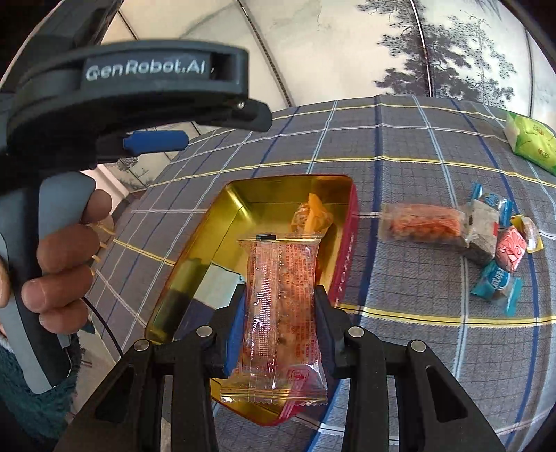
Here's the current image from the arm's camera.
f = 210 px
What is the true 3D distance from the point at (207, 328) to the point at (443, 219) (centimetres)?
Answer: 20.7 cm.
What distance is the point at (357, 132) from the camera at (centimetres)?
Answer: 33.8 cm.
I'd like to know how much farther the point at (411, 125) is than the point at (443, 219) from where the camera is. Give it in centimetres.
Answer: 14.1 cm.
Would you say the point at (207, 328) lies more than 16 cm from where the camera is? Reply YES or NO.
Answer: NO.
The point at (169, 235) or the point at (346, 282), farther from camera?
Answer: The point at (169, 235).
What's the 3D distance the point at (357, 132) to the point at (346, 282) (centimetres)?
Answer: 28.3 cm.
